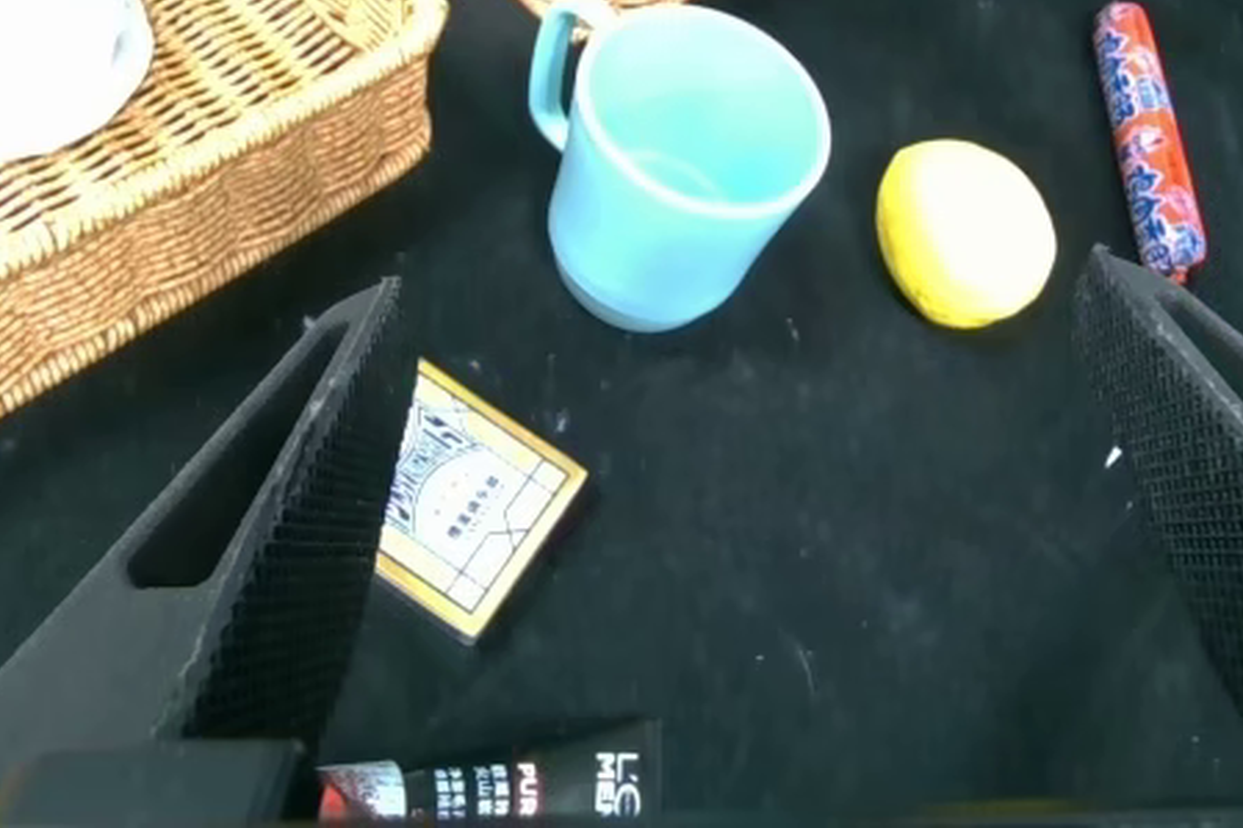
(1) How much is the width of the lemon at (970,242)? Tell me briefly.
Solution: 2.5 inches or so.
